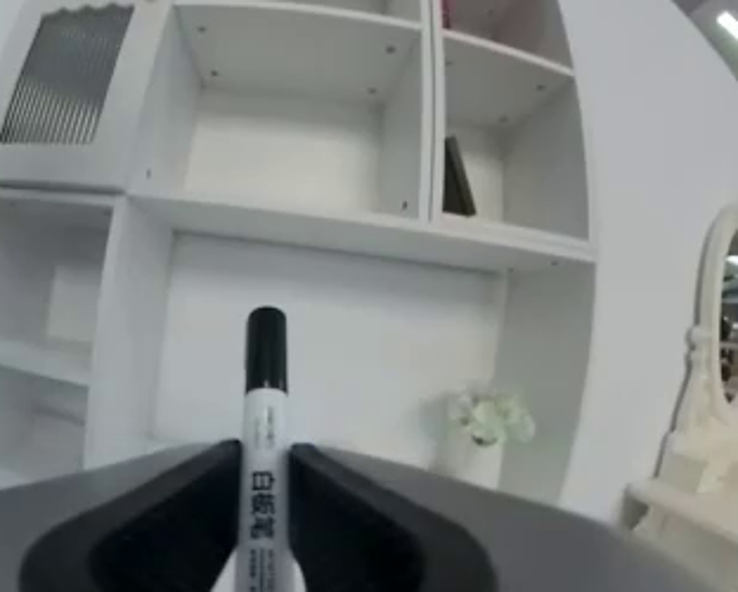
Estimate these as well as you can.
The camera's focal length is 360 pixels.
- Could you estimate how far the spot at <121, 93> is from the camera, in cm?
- Approximately 35.1 cm.
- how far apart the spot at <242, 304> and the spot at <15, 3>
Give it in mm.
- Approximately 1088 mm.
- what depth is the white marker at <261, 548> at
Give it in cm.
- Approximately 9.3 cm.
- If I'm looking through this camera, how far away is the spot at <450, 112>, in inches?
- Approximately 27.6 in.
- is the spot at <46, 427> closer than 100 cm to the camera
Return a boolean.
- True
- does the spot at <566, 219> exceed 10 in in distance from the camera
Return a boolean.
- True
